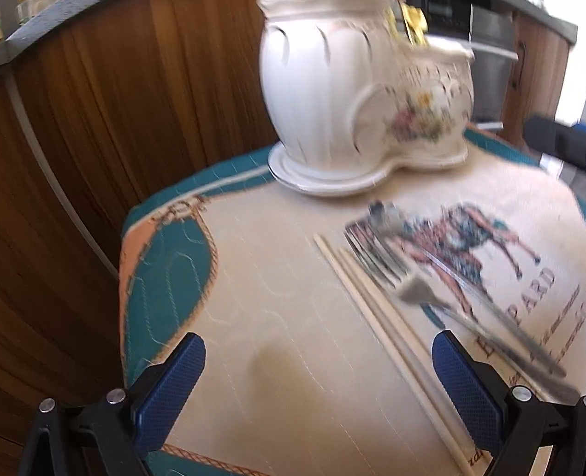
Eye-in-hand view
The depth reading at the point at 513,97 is 55.8 centimetres.
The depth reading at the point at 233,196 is 22.7 centimetres.
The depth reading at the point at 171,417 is 7.4 centimetres.
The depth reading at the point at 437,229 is 18.2 centimetres.
